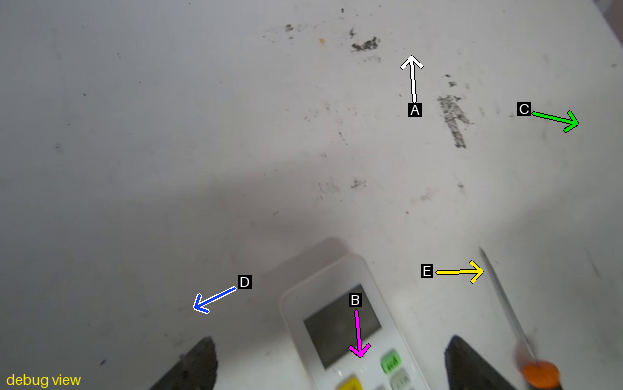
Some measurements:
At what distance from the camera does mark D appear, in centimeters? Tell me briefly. I'd say 14.1cm.
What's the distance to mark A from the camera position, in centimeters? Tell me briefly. The camera is 21.7cm from mark A.
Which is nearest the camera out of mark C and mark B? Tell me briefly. That would be mark B.
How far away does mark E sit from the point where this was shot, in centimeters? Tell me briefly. 17.5cm from the camera.
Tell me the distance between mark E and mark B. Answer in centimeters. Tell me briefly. It's about 10.8cm.
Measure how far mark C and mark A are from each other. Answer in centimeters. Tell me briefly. It comes to 17.9cm.
